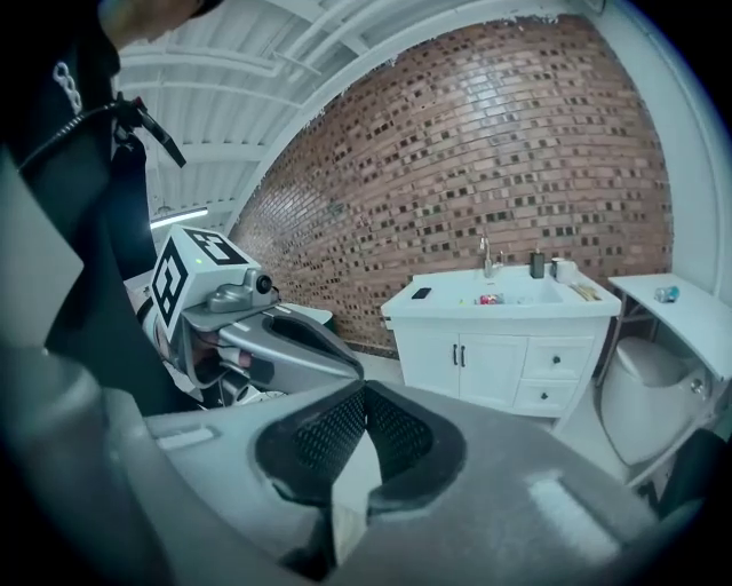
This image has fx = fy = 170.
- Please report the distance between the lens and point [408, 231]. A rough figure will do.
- approximately 114 cm
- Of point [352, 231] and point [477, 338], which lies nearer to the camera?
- point [477, 338]
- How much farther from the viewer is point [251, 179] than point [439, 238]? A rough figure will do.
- approximately 104 cm
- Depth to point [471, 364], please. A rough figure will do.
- approximately 72 cm
